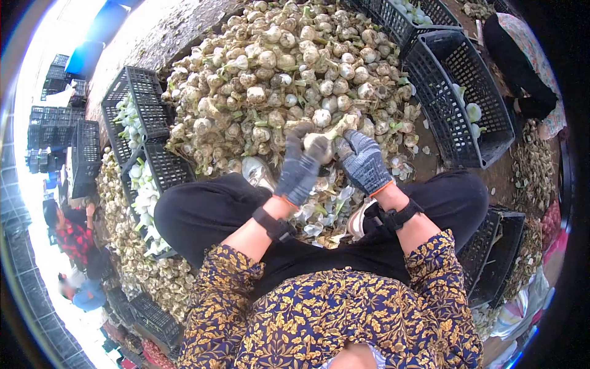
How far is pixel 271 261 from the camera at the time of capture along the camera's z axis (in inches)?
14.61

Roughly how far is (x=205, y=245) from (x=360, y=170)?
282 mm

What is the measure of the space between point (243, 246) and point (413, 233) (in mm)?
275

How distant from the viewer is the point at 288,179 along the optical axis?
298 millimetres

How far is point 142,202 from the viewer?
0.607m

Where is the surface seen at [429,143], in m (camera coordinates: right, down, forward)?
(0.556, -0.157, 0.560)

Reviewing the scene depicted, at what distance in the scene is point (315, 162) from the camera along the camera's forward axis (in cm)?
28.2

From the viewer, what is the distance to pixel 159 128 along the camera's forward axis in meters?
0.675

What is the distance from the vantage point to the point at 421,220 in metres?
0.240

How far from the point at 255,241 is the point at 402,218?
23.9 cm

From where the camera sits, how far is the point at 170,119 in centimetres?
76.6

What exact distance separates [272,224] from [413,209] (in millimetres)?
229

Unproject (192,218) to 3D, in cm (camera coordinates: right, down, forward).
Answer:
(-15.1, 5.6, 28.2)

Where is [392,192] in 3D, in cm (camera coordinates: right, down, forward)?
(16.7, 1.3, 25.9)

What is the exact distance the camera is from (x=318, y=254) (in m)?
0.390

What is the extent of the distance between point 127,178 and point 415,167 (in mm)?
1220

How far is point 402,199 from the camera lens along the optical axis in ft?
0.837

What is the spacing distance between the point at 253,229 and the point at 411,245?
26.2 cm
